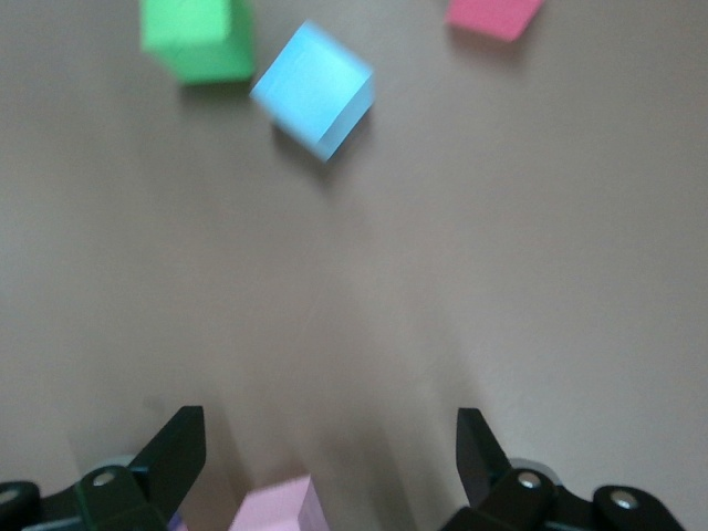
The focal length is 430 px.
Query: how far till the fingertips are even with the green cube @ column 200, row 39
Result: About 15.4 centimetres
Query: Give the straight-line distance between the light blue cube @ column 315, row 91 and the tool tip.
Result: About 23.1 centimetres
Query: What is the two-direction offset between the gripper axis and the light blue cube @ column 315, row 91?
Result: Left 1.9 centimetres; up 17.5 centimetres
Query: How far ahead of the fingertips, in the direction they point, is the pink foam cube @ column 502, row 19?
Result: About 18.2 centimetres
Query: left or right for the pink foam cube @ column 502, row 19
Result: Right
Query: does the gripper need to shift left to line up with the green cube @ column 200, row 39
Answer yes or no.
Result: Yes
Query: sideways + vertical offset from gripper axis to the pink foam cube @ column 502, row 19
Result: Right 12.1 centimetres; up 23.9 centimetres
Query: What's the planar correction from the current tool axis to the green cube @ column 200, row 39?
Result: Left 10.0 centimetres; up 21.2 centimetres
